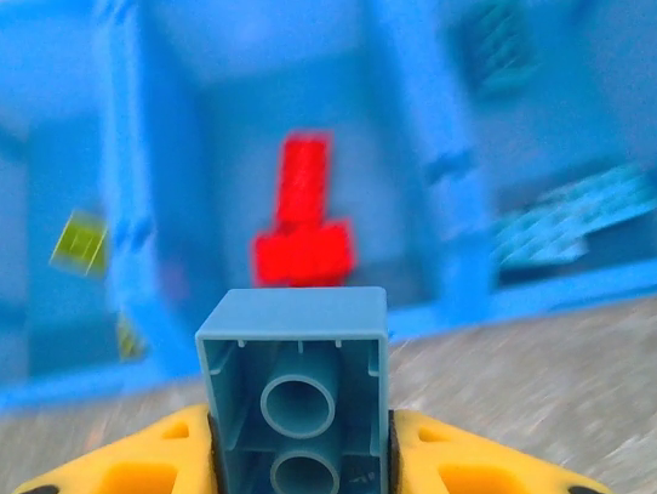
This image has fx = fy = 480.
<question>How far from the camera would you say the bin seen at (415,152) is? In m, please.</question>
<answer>0.233 metres</answer>
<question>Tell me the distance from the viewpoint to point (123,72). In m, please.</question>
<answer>0.249 metres</answer>
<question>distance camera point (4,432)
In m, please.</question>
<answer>0.316 metres</answer>
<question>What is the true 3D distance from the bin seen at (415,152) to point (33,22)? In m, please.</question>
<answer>0.247 metres</answer>
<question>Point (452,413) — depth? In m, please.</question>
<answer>0.291 metres</answer>
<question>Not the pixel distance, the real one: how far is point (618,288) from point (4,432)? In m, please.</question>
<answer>0.396 metres</answer>
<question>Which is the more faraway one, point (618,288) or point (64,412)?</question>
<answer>point (64,412)</answer>
